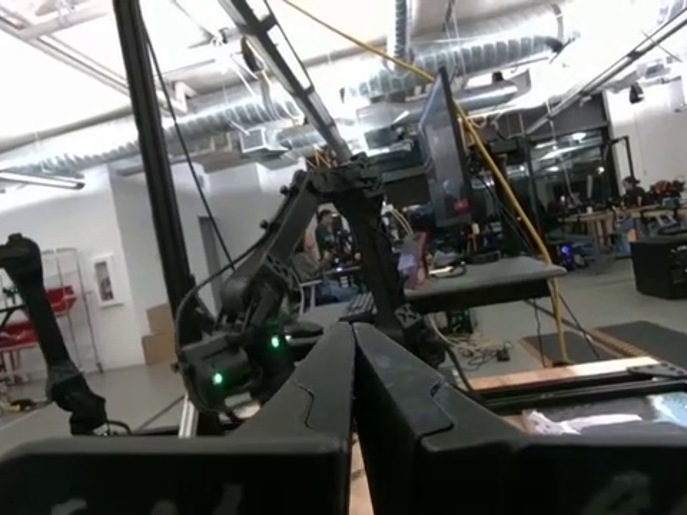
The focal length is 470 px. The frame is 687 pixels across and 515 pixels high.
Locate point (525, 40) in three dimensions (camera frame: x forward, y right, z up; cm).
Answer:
(403.9, 154.4, 184.4)

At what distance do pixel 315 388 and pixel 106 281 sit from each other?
536.5 cm

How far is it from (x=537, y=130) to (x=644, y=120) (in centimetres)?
103.7

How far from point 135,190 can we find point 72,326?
1.622 metres

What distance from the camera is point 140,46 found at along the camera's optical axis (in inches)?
28.45

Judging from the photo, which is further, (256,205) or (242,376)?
(256,205)

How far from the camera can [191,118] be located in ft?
13.684

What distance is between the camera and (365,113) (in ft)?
15.626

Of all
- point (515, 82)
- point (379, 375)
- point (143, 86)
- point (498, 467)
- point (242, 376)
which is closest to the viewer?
point (498, 467)

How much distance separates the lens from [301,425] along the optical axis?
0.060m

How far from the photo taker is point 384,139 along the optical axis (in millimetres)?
5014

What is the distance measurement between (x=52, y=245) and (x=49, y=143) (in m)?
1.142

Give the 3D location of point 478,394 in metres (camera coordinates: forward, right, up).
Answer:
(0.757, 0.216, -0.220)

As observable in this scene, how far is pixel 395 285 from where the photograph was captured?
716 mm

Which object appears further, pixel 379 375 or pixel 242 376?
pixel 242 376

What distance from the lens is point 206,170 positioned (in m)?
5.254

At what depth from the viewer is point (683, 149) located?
484.2 cm

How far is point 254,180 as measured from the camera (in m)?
5.316

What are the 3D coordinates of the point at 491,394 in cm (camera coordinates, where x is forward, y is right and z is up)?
(75.6, 23.6, -21.9)

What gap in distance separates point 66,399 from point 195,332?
12.05 inches

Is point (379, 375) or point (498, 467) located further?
point (379, 375)

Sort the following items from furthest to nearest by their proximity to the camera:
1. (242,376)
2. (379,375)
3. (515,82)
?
1. (515,82)
2. (242,376)
3. (379,375)

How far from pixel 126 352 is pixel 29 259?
14.646 ft
